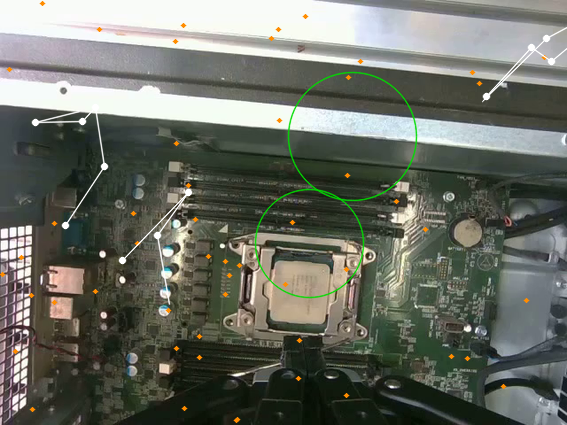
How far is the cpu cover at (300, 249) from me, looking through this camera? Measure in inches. 9.6 inches.
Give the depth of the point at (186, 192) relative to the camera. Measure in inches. 9.3 inches.
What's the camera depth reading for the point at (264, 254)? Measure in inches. 9.4 inches.
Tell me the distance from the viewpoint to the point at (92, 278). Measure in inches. 9.0 inches.
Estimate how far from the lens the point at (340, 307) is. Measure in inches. 9.6 inches.
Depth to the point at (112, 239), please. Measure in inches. 9.6 inches.
